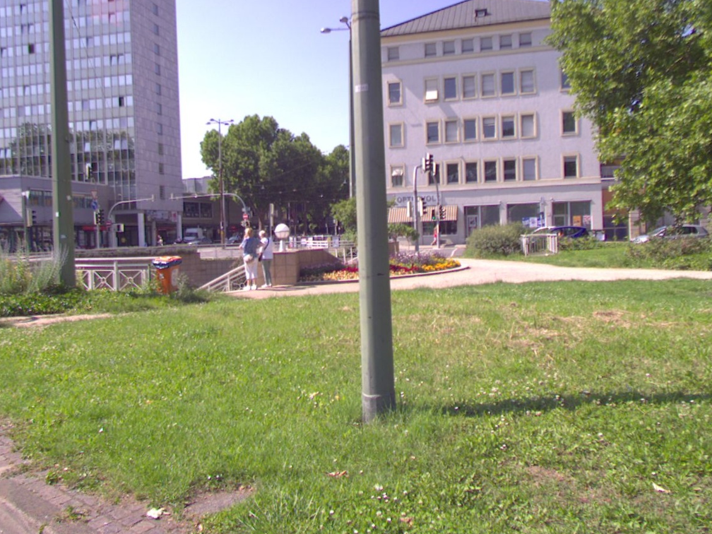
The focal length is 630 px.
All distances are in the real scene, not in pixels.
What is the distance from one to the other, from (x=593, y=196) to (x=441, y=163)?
12.8 meters

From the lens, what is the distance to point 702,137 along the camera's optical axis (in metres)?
20.5

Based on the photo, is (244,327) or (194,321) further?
(194,321)

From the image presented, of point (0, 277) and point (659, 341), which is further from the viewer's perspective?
point (0, 277)

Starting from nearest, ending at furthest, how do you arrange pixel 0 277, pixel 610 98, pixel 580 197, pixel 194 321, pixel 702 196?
pixel 194 321, pixel 0 277, pixel 702 196, pixel 610 98, pixel 580 197

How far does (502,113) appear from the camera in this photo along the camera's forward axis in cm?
5413

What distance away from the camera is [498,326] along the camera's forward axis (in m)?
6.41

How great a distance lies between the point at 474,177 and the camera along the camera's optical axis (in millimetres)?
55260

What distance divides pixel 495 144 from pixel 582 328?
5050 centimetres

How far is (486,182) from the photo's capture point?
55.0 m

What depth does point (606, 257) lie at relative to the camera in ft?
87.0

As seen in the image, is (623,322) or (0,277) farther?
(0,277)

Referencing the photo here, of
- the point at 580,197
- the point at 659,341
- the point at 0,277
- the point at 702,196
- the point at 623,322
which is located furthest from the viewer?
the point at 580,197

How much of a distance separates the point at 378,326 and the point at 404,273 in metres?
12.8

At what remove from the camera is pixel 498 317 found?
22.5ft

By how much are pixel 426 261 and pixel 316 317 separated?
13674 millimetres

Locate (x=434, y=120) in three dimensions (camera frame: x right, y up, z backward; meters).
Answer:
(6.91, 12.61, -55.42)

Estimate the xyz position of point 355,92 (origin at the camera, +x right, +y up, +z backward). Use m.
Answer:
(0.00, 1.10, -4.06)

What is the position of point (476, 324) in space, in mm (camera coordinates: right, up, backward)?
(1203, -558, -6372)

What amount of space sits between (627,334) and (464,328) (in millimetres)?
1425

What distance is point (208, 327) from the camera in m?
7.31

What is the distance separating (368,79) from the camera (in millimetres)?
4121

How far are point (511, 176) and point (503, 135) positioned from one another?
350 cm
